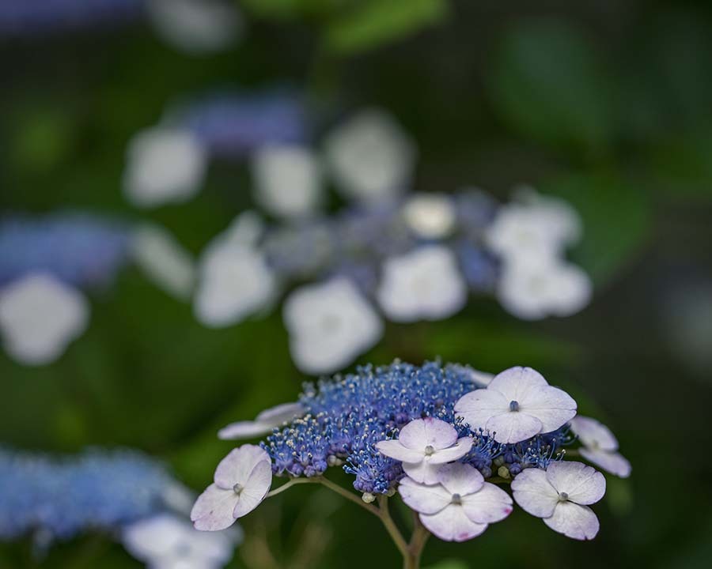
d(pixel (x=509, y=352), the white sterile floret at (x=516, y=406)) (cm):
20.0
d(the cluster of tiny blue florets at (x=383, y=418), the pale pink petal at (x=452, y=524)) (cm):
4.3
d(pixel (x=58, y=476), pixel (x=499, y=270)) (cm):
18.5
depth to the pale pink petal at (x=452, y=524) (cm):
37.6
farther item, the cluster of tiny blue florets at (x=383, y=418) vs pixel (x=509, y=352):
pixel (x=509, y=352)
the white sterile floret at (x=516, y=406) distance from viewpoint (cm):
39.4
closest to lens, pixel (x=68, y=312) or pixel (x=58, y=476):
pixel (x=58, y=476)
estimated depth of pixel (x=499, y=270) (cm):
58.5
